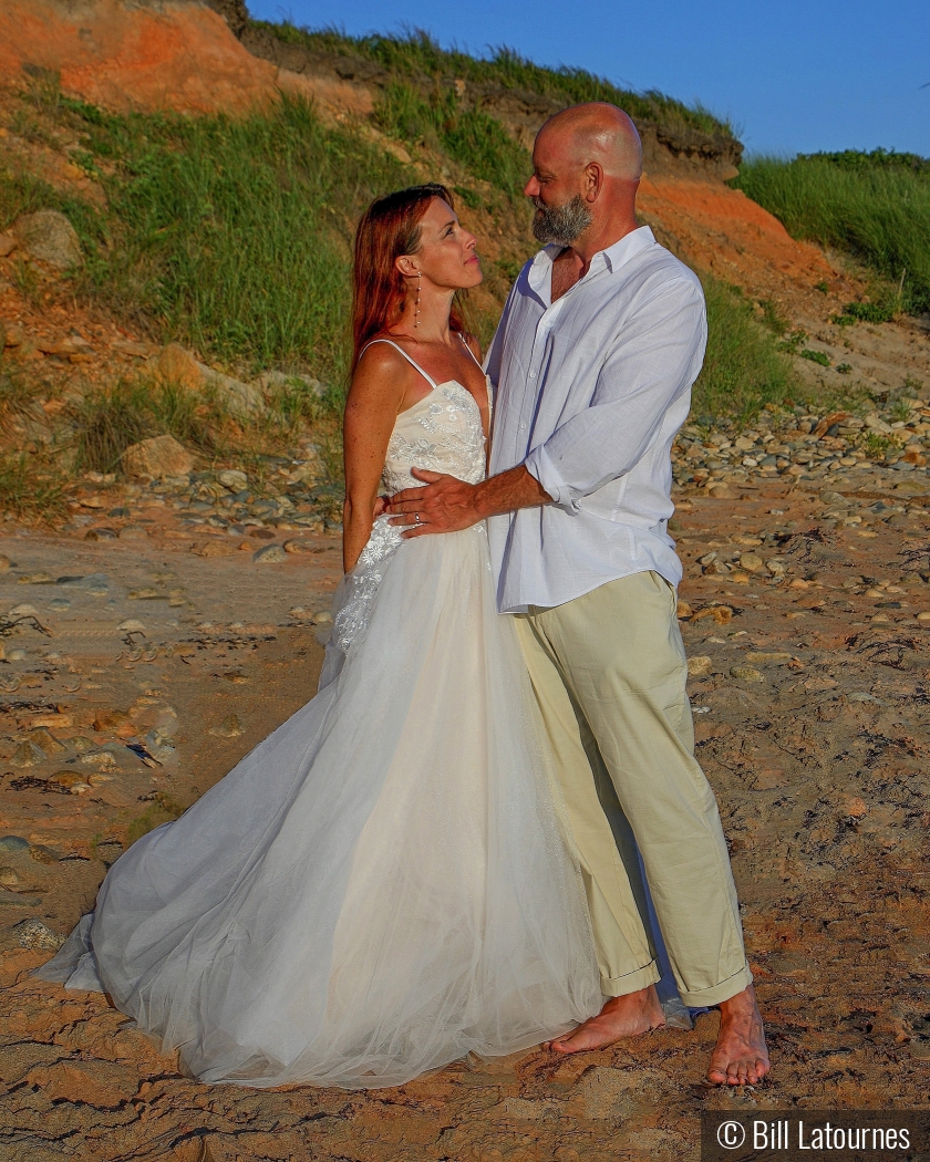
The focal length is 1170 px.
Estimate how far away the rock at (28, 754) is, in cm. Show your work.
Edges: (10, 758), (46, 758)
Real span ≈ 12.6 cm
Span in pixels = 46 − 10 = 36 px
Distance from the camera = focal length × real span / span in pixels = 1170 × 12.6 / 36 = 409.5 cm
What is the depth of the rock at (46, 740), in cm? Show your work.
Edges: (33, 730), (59, 753)
Real span ≈ 12.8 cm
Span in pixels = √((59 − 33)² + (753 − 730)²) = 35 px
Distance from the camera = focal length × real span / span in pixels = 1170 × 12.8 / 35 = 427.9 cm
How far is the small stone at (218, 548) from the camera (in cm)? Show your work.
Edges: (195, 551), (236, 549)
Real span ≈ 22.8 cm
Span in pixels = √((236 − 195)² + (551 − 549)²) = 41 px
Distance from the camera = focal length × real span / span in pixels = 1170 × 22.8 / 41 = 650.6 cm
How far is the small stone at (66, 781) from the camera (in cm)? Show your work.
Edges: (56, 771), (89, 789)
Real span ≈ 12.7 cm
Span in pixels = √((89 − 56)² + (789 − 771)²) = 38 px
Distance from the camera = focal length × real span / span in pixels = 1170 × 12.7 / 38 = 391.0 cm
